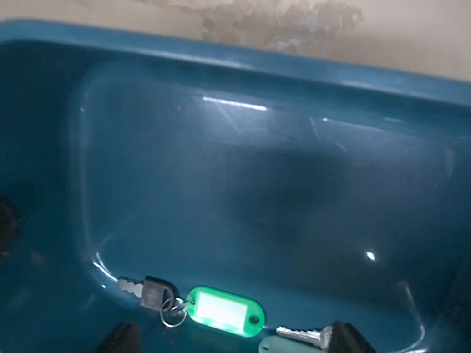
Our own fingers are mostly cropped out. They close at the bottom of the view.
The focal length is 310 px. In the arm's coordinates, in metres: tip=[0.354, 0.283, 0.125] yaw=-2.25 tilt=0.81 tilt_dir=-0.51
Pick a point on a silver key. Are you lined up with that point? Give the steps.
Silver key: pixel (316, 337)
Going straight down, the gripper lands at: (262, 316)
Error right in the picture ≈ 0.031 m
Error up in the picture ≈ -0.011 m
Picture right, in the arm's axes = (cos(yaw), sin(yaw)) = (cos(-2.25), sin(-2.25)) = (-0.628, -0.778)
Picture up, in the arm's axes = (-sin(yaw), cos(yaw)) = (0.778, -0.628)
Move = error right * picture right + error up * picture up = 0.031 * (-0.628, -0.778) + (-0.011) * (0.778, -0.628) = (-0.028, -0.017) m
Target = tip + move = (0.354, 0.283) + (-0.028, -0.017) = (0.326, 0.266) m
Distance to move = sqrt((-0.028)^2 + (-0.017)^2) = 0.033 m
Lined up (within 0.02 m)? 0.033 >= 0.02, so no
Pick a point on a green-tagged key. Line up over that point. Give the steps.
Green-tagged key: pixel (231, 313)
Going straight down, the gripper lands at: (262, 316)
Error right in the picture ≈ -0.018 m
Error up in the picture ≈ 0.001 m
Picture right, in the arm's axes = (cos(yaw), sin(yaw)) = (cos(-2.25), sin(-2.25)) = (-0.628, -0.778)
Picture up, in the arm's axes = (-sin(yaw), cos(yaw)) = (0.778, -0.628)
Move = error right * picture right + error up * picture up = -0.018 * (-0.628, -0.778) + 0.001 * (0.778, -0.628) = (0.012, 0.013) m
Target = tip + move = (0.354, 0.283) + (0.012, 0.013) = (0.366, 0.296) m
Distance to move = sqrt(0.012^2 + 0.013^2) = 0.018 m
Lined up before moving (within 0.02 m)? 0.018 < 0.02, so yes
